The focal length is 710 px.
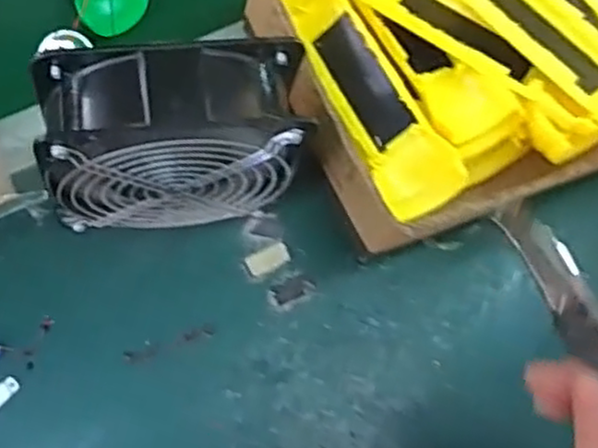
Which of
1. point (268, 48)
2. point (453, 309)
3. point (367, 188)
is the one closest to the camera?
point (268, 48)

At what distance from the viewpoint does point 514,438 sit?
0.489 metres

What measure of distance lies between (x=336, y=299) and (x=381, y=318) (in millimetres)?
34

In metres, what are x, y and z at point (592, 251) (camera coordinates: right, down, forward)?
(0.207, 0.021, 0.563)

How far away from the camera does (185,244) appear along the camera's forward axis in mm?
491

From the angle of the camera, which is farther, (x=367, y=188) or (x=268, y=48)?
(x=367, y=188)

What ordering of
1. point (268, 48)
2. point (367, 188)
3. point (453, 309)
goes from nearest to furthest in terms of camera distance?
1. point (268, 48)
2. point (367, 188)
3. point (453, 309)

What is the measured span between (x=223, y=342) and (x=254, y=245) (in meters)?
0.072

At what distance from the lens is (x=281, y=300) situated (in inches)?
19.51

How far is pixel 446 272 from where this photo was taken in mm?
536

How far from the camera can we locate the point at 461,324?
522 millimetres

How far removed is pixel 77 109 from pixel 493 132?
263 mm

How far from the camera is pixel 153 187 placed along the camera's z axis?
1.353ft

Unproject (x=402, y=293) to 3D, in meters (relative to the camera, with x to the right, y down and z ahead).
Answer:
(0.070, 0.050, 0.523)

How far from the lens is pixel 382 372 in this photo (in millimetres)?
496

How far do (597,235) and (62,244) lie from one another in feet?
1.266

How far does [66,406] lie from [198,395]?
88 millimetres

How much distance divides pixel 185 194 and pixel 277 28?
12.9cm

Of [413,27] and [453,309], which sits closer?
[413,27]

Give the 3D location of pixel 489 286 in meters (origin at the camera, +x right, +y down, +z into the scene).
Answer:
(0.131, 0.045, 0.539)

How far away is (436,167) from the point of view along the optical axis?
442mm

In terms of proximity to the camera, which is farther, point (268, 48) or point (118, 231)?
point (118, 231)

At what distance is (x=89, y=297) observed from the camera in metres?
0.466
